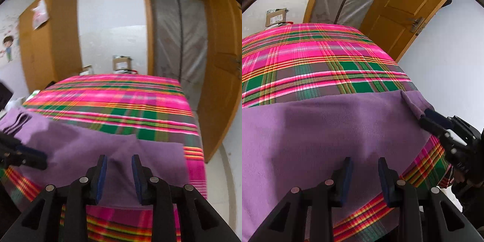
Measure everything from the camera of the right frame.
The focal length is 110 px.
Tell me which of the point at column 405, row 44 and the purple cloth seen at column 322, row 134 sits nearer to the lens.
the purple cloth seen at column 322, row 134

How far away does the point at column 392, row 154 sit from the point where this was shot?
about 15.6 cm

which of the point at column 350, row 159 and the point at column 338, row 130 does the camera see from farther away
the point at column 338, row 130

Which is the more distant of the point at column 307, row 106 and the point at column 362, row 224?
the point at column 307, row 106

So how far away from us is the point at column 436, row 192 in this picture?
about 5.5 cm

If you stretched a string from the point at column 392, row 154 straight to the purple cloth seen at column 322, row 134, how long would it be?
about 10.0 cm

